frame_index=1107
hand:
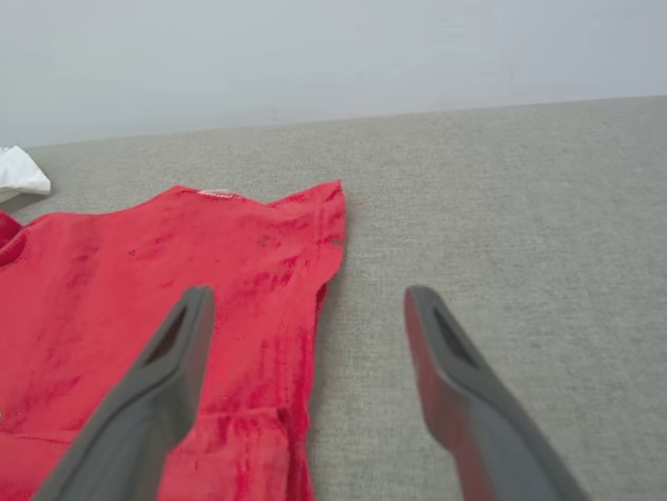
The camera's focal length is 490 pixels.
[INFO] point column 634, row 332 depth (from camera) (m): 0.21
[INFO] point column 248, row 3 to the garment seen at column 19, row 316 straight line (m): 0.41
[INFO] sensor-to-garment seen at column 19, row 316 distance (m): 0.24
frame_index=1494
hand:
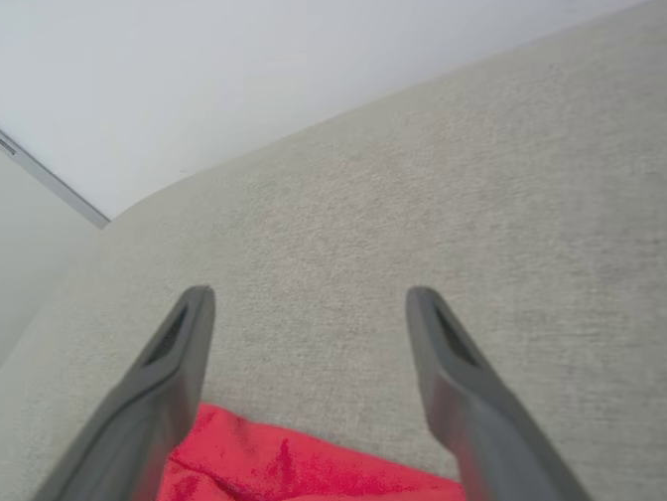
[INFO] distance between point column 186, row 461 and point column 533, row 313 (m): 0.18
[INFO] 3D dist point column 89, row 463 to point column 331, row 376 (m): 0.18
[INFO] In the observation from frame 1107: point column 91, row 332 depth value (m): 0.23
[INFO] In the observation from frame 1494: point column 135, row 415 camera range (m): 0.07
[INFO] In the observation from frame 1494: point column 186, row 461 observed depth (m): 0.23
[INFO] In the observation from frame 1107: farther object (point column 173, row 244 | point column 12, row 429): point column 173, row 244
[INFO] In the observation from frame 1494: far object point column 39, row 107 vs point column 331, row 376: point column 39, row 107
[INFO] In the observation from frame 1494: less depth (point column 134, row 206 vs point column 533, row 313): point column 533, row 313
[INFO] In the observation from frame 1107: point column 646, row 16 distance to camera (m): 0.50
